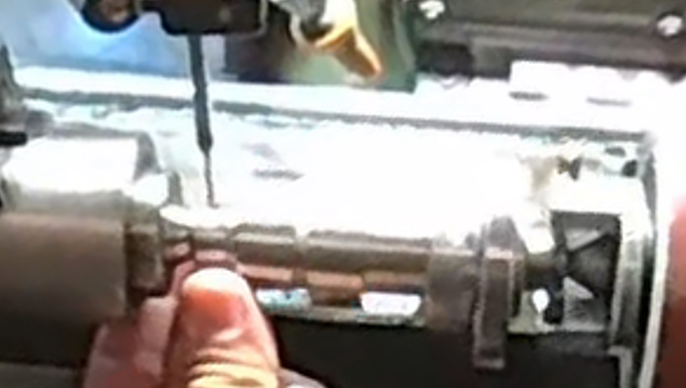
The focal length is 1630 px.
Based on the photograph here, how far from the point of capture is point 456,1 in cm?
55.5

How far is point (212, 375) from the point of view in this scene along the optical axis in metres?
0.40

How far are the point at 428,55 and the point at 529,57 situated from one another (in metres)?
0.04

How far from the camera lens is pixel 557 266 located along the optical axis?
398 millimetres

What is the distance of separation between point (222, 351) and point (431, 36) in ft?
0.68

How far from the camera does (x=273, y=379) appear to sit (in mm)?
402

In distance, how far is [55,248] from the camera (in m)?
0.39

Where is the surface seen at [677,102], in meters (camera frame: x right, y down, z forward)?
(0.120, -0.033, 0.585)

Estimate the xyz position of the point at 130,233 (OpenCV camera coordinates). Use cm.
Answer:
(-5.2, 1.0, 39.7)

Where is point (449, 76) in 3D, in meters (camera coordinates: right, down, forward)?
(0.039, -0.043, 0.597)

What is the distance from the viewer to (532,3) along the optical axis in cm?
54.6

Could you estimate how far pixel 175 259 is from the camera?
41.3cm

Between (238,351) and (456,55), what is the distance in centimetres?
21.8

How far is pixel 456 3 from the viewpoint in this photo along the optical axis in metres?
0.56

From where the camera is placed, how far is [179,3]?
0.36m
